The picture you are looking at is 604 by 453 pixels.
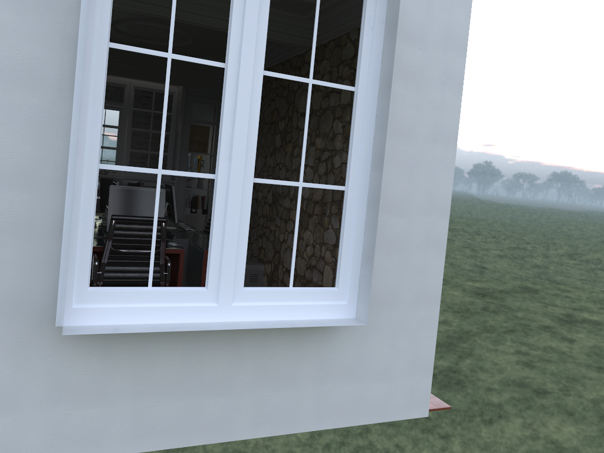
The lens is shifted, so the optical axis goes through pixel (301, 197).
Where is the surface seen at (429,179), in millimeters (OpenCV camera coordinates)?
(788, -110, 3236)

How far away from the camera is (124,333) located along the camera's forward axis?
256 cm

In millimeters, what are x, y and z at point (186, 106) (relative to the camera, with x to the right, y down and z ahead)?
(-1772, -1396, 8025)

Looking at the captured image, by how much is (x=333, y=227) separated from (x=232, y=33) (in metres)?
2.47

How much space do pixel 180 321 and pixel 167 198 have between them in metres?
3.57

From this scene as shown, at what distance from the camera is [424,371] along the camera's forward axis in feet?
10.9

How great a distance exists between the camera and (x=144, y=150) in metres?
8.16

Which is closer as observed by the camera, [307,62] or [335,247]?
[335,247]

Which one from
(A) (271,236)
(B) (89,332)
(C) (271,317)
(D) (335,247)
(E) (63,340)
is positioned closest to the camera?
(B) (89,332)

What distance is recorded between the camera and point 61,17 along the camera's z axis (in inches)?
92.3

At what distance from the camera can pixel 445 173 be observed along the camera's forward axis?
328 centimetres

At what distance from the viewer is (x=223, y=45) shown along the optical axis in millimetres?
6536

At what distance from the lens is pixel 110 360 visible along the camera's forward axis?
2.54 metres

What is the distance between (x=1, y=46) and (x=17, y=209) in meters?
0.71

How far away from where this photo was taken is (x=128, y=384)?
2.58m

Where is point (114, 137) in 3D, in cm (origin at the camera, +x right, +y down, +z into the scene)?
(-286, -92, 797)

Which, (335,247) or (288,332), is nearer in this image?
(288,332)

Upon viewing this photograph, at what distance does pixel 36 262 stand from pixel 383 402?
2.13 meters

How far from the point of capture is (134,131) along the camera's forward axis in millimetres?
8082

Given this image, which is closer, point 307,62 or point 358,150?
point 358,150

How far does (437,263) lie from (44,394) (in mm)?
2290

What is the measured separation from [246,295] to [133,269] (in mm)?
1847

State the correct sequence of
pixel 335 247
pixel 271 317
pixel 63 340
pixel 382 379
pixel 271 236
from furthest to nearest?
pixel 271 236 > pixel 335 247 > pixel 382 379 > pixel 271 317 > pixel 63 340
